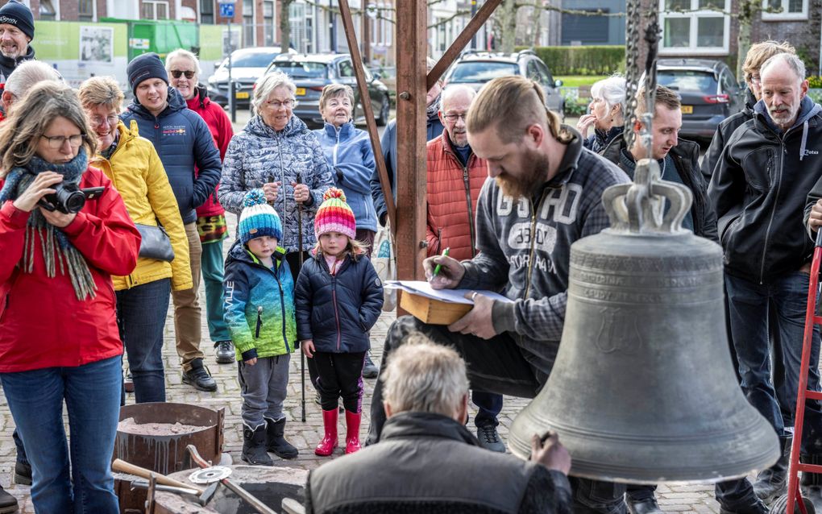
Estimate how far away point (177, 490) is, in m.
4.492
